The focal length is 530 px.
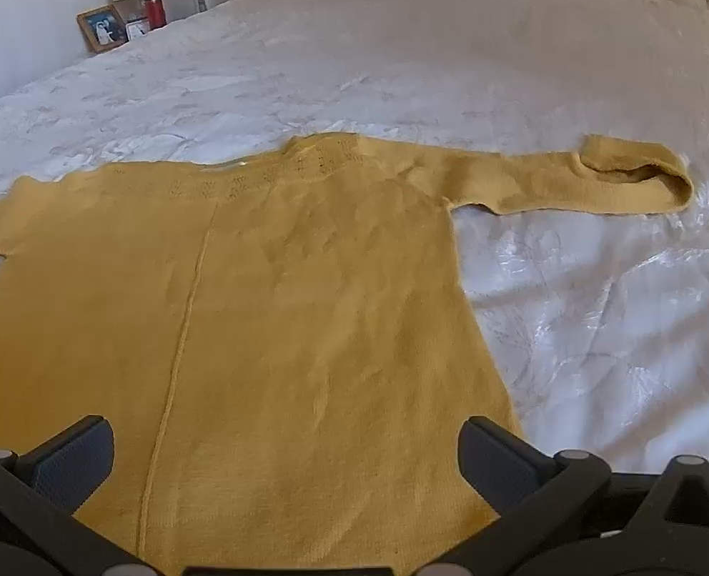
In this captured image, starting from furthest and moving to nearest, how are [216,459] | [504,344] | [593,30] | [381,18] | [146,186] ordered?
1. [381,18]
2. [593,30]
3. [146,186]
4. [504,344]
5. [216,459]

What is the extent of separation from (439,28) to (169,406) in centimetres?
86.3

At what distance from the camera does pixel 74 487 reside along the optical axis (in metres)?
0.100

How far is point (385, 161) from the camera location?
0.484 m

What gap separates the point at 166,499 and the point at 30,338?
7.02 inches

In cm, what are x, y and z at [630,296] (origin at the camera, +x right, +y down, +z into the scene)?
(18.5, 0.4, 32.1)

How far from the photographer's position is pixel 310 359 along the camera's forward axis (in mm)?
296

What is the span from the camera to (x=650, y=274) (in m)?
0.335

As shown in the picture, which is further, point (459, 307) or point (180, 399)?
point (459, 307)

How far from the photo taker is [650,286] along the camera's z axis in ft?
1.068

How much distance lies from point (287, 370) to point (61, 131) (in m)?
0.583

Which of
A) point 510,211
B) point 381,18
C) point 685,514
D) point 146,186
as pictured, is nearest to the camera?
point 685,514

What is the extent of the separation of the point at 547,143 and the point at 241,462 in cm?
44.0

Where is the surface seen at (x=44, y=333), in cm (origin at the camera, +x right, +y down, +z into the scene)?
(-21.4, 3.1, 32.2)

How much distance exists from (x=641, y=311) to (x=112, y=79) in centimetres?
87.5

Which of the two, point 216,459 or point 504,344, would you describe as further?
point 504,344

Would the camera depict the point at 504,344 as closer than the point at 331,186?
Yes

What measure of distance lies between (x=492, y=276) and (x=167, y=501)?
9.63 inches

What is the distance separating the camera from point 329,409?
0.878 ft

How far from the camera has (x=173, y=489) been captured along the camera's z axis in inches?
9.08

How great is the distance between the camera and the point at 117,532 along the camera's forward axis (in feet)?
0.690

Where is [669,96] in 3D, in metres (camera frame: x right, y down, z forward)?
(0.433, -0.259, 0.595)

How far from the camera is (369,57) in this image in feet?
2.578
